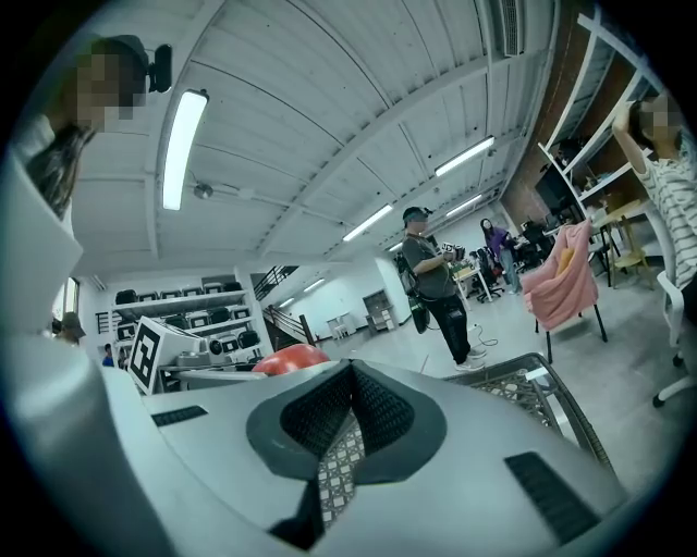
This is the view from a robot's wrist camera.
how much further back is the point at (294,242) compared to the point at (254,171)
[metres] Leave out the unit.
1.98
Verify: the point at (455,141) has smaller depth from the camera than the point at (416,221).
no
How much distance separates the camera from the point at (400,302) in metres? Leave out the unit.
4.85
